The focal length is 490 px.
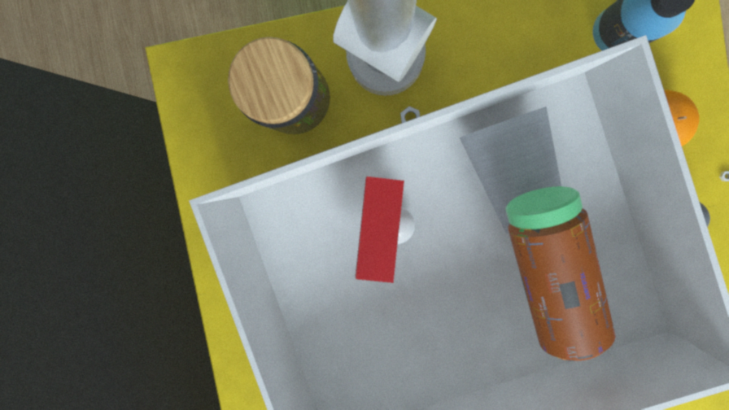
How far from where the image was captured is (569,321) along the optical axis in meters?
0.407

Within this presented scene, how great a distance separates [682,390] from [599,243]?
0.156 metres

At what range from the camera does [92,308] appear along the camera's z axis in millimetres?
591

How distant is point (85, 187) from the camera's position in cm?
61.9

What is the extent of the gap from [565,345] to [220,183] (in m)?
0.381

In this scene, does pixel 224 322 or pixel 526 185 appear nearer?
pixel 526 185

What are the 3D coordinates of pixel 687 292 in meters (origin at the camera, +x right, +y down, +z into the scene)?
(0.301, 0.082, 0.458)

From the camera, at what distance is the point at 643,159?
0.452 meters

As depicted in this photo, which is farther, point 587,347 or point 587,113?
point 587,113

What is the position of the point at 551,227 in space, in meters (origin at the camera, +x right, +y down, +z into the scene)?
(0.148, 0.018, 0.389)

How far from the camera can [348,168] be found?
530mm

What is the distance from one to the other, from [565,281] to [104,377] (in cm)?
53.5

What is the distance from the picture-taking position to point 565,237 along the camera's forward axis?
38.7cm

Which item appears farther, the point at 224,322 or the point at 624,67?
the point at 224,322

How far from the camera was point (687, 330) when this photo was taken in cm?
48.2

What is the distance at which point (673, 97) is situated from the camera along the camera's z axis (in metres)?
0.462

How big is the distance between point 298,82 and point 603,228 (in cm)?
35.1
